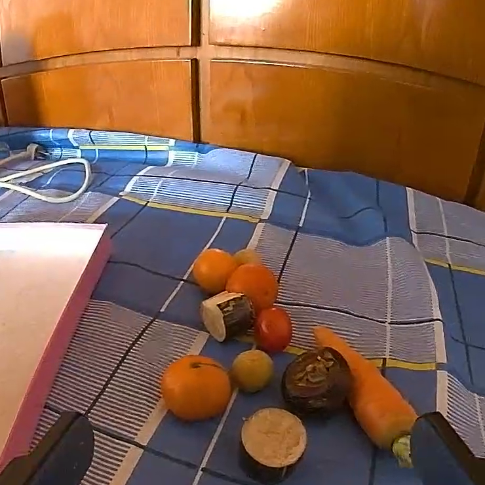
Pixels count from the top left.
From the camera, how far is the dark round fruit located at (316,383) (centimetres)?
Somewhere near 23.1 centimetres.

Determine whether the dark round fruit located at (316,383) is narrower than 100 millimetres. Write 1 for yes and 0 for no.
1

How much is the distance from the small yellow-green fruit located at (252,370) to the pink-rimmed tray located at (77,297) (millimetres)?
That's roughly 140 millimetres.

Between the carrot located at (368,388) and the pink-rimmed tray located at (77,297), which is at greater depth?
The pink-rimmed tray is deeper.

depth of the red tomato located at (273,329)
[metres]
I'd say 0.273 metres.

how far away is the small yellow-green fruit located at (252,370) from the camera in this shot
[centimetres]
Roughly 24.6 centimetres.

